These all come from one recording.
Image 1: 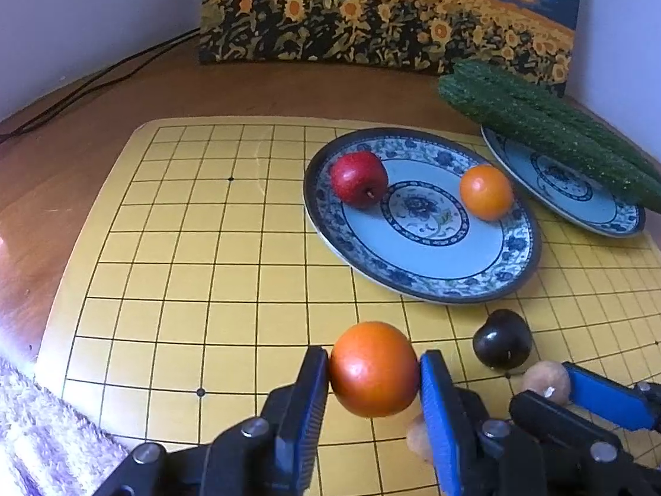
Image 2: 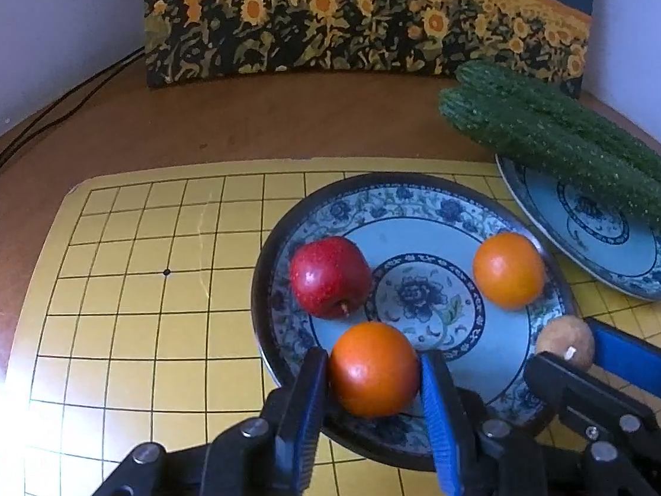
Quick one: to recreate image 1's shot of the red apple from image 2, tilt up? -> No
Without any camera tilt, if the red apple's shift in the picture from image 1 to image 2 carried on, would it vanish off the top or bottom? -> Bottom
